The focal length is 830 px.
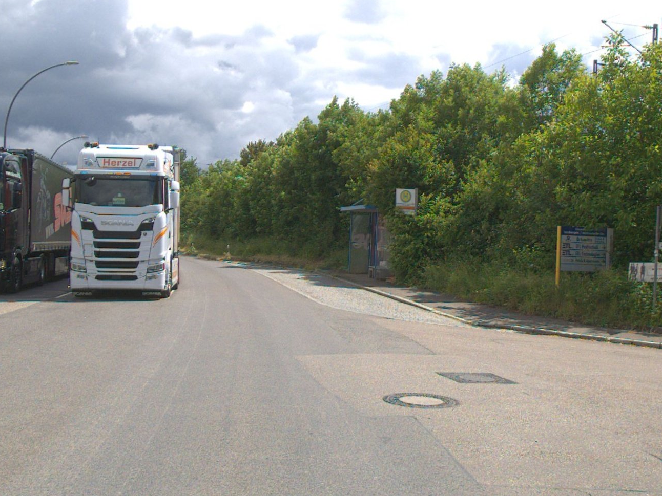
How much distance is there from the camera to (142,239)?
2130cm

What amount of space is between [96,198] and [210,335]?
10.1 meters

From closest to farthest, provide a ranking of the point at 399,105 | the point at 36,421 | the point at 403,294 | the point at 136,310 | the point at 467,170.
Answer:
the point at 36,421
the point at 136,310
the point at 403,294
the point at 467,170
the point at 399,105

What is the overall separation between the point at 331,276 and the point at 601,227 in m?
16.4

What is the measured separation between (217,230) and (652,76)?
60.7m

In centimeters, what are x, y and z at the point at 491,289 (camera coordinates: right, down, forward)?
(443, 111, 2283)

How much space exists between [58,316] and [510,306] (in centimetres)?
1130

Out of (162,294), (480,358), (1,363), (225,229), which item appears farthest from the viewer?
(225,229)

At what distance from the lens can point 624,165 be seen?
2215 cm

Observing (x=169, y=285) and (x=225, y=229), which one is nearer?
(x=169, y=285)

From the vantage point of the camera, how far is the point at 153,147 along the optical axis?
22151 mm

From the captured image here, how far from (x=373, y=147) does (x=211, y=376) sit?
1189 inches

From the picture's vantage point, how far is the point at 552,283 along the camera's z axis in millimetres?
20512

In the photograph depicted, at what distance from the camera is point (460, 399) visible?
28.1 ft

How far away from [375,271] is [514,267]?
8.74 metres

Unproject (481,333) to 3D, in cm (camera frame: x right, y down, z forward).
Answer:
(293, 159, 1608)

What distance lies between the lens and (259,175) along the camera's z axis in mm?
61997

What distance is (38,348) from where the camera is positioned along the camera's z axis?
11634mm

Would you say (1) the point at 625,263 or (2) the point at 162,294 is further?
(2) the point at 162,294

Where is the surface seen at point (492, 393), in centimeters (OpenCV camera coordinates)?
(173, 149, 893)

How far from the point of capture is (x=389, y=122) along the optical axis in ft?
119

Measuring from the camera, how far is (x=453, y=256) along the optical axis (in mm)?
28111

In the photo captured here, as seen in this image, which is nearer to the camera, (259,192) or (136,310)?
(136,310)
